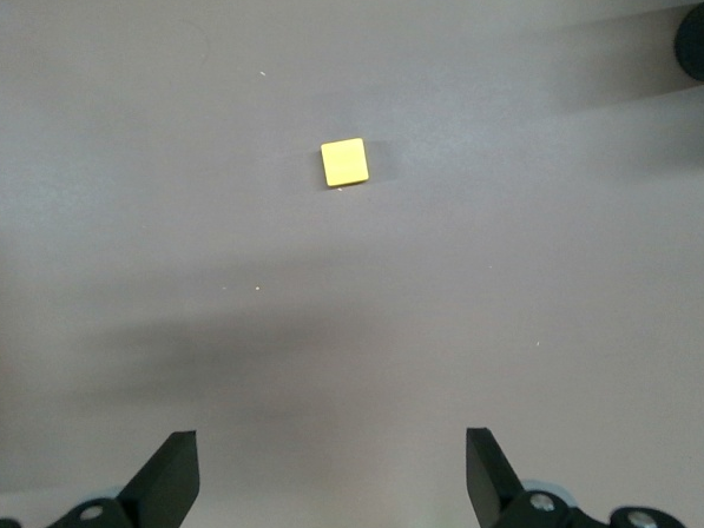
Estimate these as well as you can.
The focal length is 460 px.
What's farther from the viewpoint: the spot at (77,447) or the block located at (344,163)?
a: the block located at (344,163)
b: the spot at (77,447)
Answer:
b
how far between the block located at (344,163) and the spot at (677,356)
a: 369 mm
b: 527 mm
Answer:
b
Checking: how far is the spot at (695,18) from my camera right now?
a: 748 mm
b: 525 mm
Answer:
b
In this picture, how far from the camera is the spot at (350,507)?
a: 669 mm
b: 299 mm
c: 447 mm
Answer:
a
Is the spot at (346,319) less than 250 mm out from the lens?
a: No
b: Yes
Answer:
a
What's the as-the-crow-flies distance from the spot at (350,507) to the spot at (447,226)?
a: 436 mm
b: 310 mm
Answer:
a
